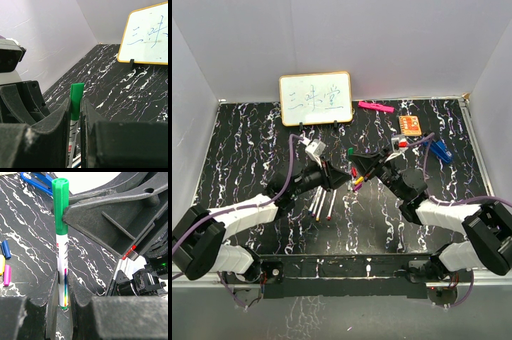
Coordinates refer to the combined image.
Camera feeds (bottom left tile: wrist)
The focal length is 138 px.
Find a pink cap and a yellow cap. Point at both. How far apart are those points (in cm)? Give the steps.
Pink cap: at (6, 274), depth ≈ 27.7 cm
Yellow cap: at (0, 264), depth ≈ 28.0 cm
Gap in the image plane ≈ 2.5 cm
Depth gap = 28.0 - 27.7 = 0.3 cm
Distance = √(gap in the image plane² + depth gap²) = √(2.5² + 0.3²) = 2.5 cm
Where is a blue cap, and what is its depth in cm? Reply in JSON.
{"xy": [6, 249], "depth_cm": 30.1}
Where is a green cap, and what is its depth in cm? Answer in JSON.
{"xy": [60, 203], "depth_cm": 9.7}
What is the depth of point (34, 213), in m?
0.42
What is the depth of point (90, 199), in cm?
11.1
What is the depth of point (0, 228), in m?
0.33
